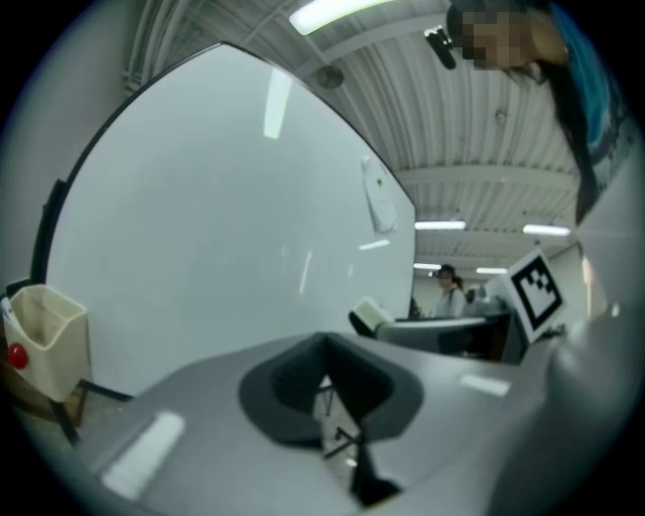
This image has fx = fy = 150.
Comparing the spot at (x=358, y=301) with the spot at (x=433, y=216), the object at greater depth is the spot at (x=433, y=216).
Comparing the spot at (x=291, y=315) with the spot at (x=426, y=222), the object at greater depth is the spot at (x=426, y=222).
Comparing the spot at (x=219, y=231) with the spot at (x=410, y=231), the object at greater depth is the spot at (x=410, y=231).
Between the spot at (x=358, y=301) and the spot at (x=222, y=147), the distance is 50.6 cm.
The distance from the camera to the spot at (x=222, y=147) is 22.0 cm.
distance from the spot at (x=291, y=315) to the spot at (x=219, y=231) is roughly 21.4 cm
